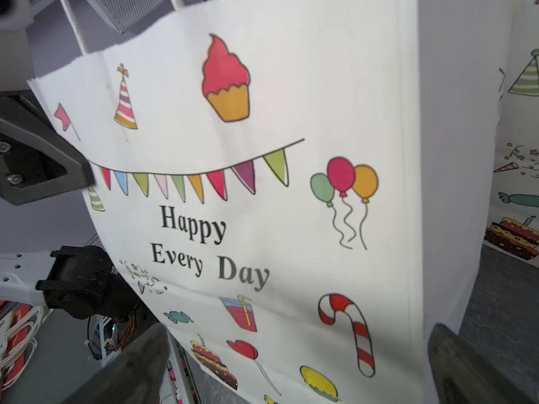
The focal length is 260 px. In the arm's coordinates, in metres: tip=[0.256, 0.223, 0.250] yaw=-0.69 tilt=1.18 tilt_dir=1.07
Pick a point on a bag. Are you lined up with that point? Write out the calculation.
Bag: pixel (264, 207)
Going straight down, the gripper lands at: (332, 359)
Offset right in the picture: about -0.002 m
Offset up in the picture: about 0.039 m
Picture right, in the arm's axes = (cos(yaw), sin(yaw)) = (cos(-0.69), sin(-0.69)) = (0.771, -0.637)
Picture up, in the arm's axes = (-sin(yaw), cos(yaw)) = (0.637, 0.771)
Move = offset right * picture right + offset up * picture up = -0.002 * (0.771, -0.637) + 0.039 * (0.637, 0.771) = (0.023, 0.031) m
Target = tip + move = (0.256, 0.223) + (0.023, 0.031) = (0.279, 0.254) m
Distance to move = sqrt(0.023^2 + 0.031^2) = 0.039 m
Lined up (within 0.02 m)? 0.039 >= 0.02, so no
